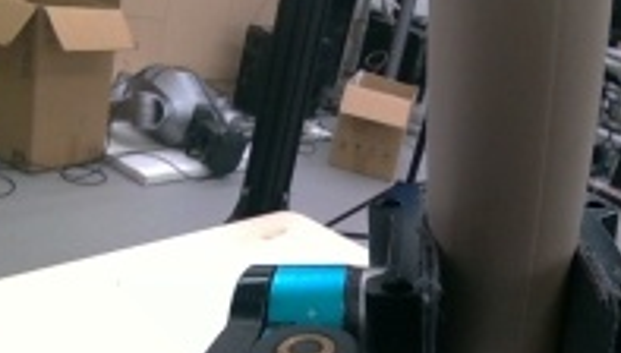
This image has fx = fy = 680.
Q1. Distance of the point at x=130, y=115 from the lens? (Unit: m) No need to be exact. Answer in a sentence.
A1. That's 2.5m.

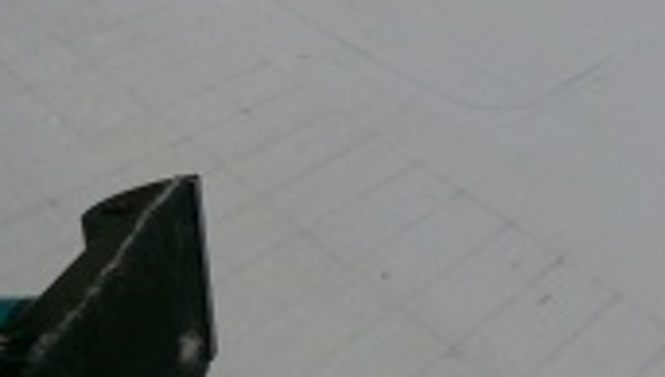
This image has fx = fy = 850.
Q2. Distance of the point at x=122, y=141 from the lens? (Unit: m) No need to be exact. Answer in a sentence.
A2. That's 0.3m.

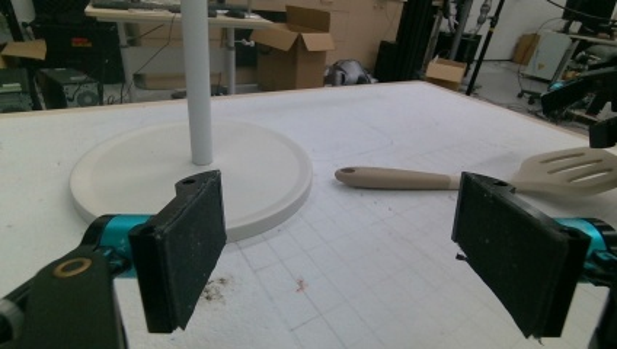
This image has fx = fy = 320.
Q3. Distance of the point at x=600, y=140 from the lens? (Unit: m) No need to be exact. Answer in a sentence.
A3. That's 0.3m.

